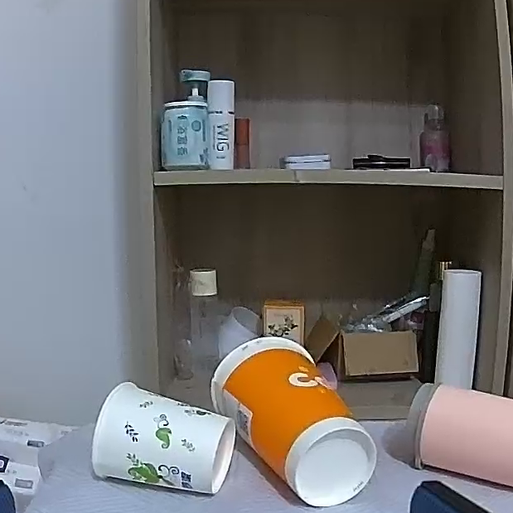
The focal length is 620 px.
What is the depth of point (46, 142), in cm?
111.6
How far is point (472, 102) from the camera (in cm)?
81.4
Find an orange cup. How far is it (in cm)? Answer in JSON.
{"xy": [269, 389], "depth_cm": 43.6}
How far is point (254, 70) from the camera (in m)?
0.981
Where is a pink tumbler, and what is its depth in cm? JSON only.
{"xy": [476, 433], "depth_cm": 40.2}
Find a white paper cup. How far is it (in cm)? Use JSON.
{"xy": [149, 437], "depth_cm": 39.6}
